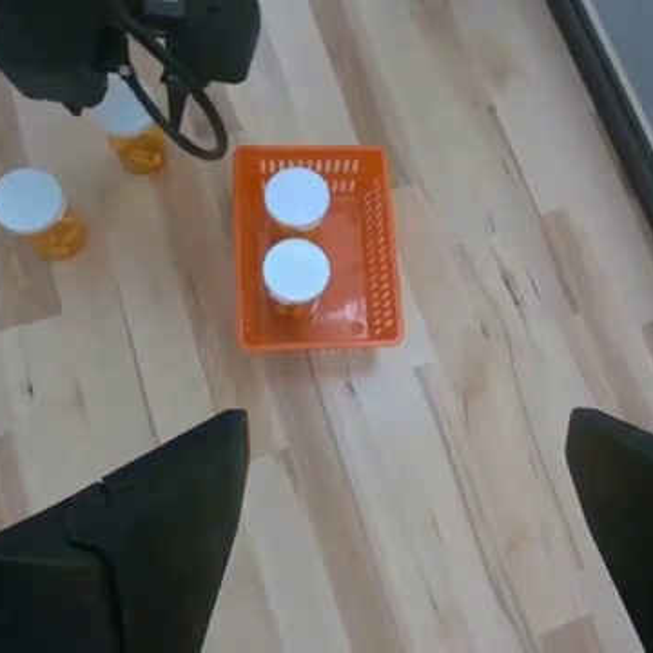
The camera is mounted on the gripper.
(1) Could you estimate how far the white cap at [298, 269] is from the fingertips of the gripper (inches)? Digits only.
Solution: 11.7
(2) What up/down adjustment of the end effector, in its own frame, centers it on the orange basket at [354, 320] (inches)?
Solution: 3.9 down
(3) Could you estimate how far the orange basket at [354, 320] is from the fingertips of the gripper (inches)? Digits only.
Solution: 13.9
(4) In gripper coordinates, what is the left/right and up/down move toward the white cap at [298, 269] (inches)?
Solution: 1.9 left, then 1.8 down
